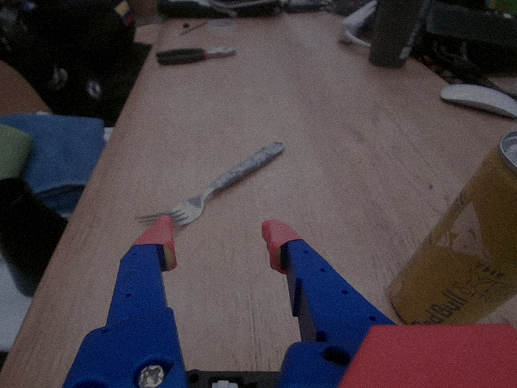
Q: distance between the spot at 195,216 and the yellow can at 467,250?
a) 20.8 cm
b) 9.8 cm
a)
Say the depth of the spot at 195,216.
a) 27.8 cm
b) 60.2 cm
a)
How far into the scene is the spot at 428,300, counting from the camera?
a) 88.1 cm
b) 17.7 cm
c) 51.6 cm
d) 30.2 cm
b)
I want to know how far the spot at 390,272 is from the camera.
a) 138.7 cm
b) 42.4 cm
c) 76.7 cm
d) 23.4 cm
d)
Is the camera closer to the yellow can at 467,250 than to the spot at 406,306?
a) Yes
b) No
a)
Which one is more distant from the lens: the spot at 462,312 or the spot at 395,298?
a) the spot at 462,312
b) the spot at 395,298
b)
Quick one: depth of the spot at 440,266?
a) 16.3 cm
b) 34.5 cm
a)
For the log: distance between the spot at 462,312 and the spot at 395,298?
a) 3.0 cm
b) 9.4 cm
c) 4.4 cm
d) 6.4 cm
c)
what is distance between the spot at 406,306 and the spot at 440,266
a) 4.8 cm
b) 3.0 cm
a)
